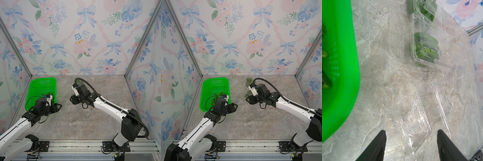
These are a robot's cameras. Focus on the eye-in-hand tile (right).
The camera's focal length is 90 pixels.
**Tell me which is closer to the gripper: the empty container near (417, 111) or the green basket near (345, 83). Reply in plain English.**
It's the green basket that's closer.

